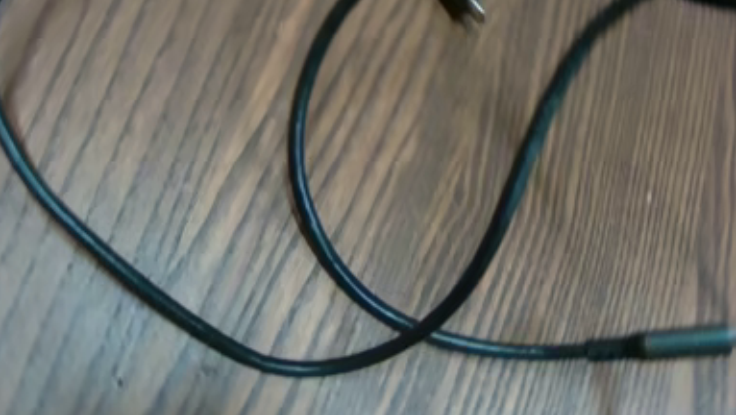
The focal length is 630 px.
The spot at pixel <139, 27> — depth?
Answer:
19.7 cm
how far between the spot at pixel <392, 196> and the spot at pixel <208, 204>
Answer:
5.7 cm
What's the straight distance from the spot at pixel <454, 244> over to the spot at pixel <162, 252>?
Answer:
9.0 cm
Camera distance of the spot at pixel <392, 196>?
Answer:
20.0 cm
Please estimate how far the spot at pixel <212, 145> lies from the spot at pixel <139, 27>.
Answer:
4.4 cm
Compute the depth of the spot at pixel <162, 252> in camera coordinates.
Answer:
17.6 cm
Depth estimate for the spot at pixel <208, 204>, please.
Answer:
18.4 cm
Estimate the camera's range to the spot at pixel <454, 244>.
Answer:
20.0 cm
